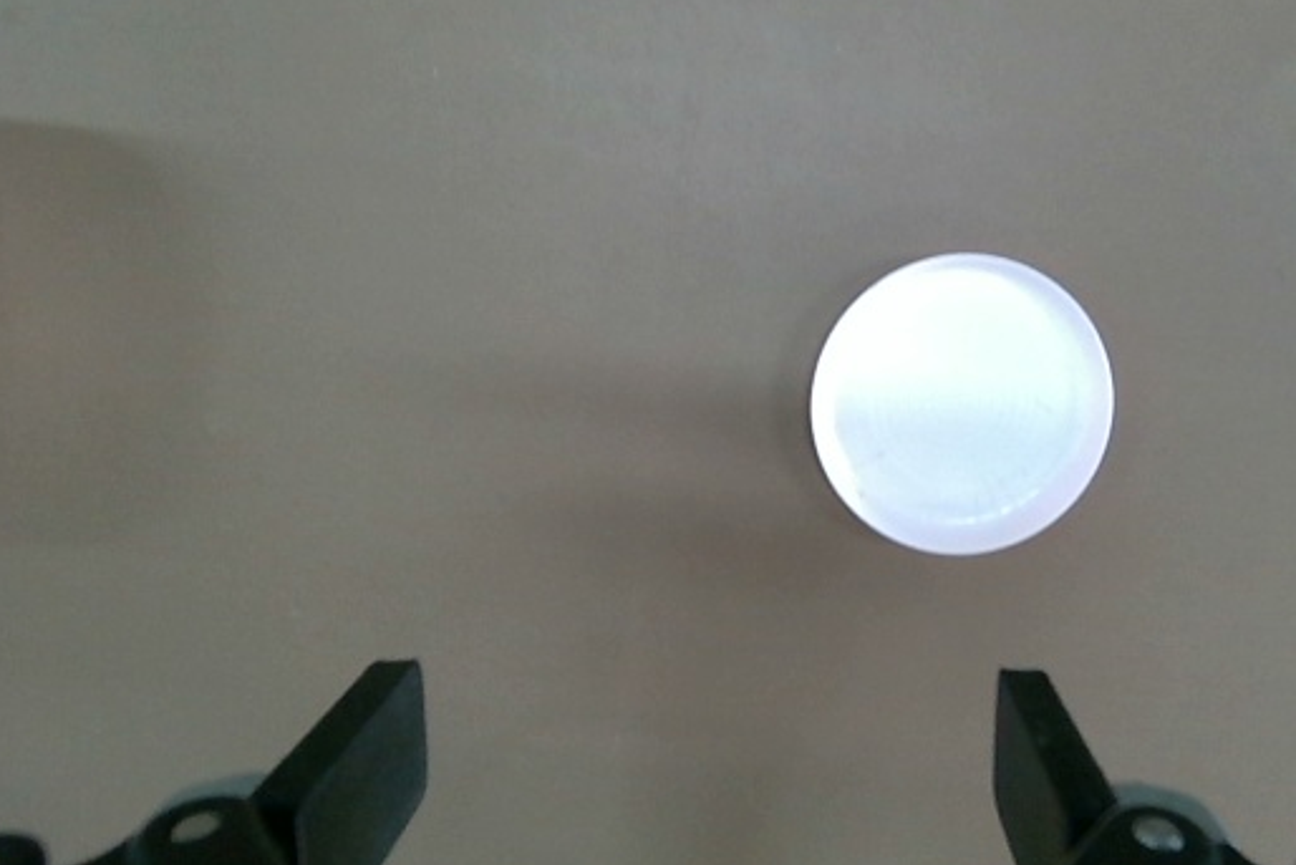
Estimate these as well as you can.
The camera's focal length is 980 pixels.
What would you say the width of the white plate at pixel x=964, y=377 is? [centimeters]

approx. 18 cm

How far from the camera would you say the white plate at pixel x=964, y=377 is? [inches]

approx. 24 in

